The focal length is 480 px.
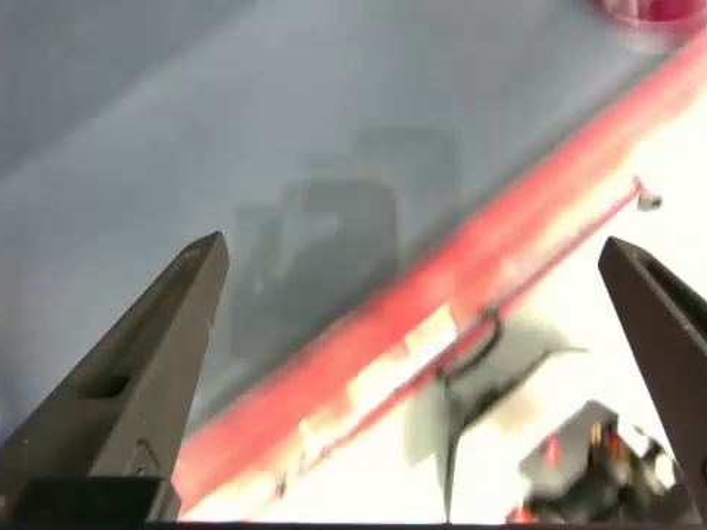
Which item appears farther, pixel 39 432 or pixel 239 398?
pixel 239 398

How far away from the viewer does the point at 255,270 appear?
0.198 meters

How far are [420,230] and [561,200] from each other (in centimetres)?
8.1

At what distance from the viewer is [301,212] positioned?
0.666 ft

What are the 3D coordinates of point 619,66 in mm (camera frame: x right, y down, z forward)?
(116, -87, 205)

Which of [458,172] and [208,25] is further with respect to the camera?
[208,25]

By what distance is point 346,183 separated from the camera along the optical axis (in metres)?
0.204

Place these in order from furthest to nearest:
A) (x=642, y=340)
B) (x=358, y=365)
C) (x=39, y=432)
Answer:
1. (x=358, y=365)
2. (x=642, y=340)
3. (x=39, y=432)

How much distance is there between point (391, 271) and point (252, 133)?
88mm

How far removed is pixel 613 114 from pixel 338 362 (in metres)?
0.163

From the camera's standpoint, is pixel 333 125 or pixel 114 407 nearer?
pixel 114 407

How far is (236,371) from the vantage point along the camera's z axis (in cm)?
18.7

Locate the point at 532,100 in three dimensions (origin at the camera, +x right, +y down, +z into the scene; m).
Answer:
(0.078, -0.071, 0.205)

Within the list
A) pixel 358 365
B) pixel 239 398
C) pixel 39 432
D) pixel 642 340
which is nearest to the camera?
pixel 39 432

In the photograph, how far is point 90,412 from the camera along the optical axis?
7.6 centimetres

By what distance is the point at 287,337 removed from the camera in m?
0.188

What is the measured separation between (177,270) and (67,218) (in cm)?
13.4

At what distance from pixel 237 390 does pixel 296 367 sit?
0.024 meters

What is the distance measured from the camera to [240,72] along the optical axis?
22.6 cm

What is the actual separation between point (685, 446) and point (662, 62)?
186mm

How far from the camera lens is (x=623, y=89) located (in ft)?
0.672

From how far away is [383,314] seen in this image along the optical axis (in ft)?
0.655

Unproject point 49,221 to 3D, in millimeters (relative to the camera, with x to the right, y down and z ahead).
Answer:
(-130, -19, 215)
